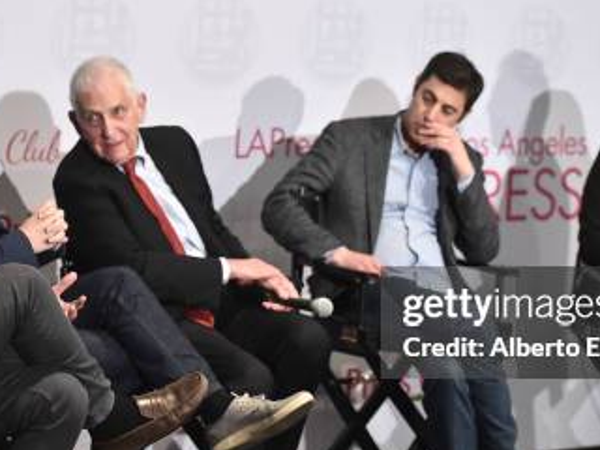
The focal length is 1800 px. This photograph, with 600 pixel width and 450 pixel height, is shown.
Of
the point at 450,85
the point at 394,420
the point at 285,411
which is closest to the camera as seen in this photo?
the point at 285,411

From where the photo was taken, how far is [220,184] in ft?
19.1

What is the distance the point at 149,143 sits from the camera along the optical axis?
516 centimetres

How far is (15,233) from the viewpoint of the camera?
4.51 m

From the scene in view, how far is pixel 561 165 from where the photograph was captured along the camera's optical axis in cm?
653

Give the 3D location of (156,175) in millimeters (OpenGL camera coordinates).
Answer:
(-408, 141, -5119)

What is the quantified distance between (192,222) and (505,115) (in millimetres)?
1662

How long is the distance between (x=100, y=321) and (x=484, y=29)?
230 centimetres

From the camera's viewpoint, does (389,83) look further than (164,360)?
Yes

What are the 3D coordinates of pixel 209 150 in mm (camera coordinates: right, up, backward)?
(-293, 239, -5794)

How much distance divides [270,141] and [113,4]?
0.72 m

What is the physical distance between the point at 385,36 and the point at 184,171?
1.23 metres

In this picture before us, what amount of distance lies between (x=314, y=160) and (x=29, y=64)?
91cm

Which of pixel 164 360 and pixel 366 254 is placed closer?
pixel 164 360

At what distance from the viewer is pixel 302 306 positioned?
491 centimetres

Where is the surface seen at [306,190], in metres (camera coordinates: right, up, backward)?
(0.02, 0.10, -5.41)

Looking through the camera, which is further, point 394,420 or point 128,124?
point 394,420

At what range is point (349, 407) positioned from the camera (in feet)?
17.9

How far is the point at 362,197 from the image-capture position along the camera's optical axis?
543 centimetres

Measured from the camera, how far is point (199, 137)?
227 inches

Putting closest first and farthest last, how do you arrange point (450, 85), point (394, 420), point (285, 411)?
1. point (285, 411)
2. point (450, 85)
3. point (394, 420)

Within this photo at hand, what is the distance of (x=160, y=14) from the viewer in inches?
223

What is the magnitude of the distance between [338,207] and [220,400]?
1086 millimetres
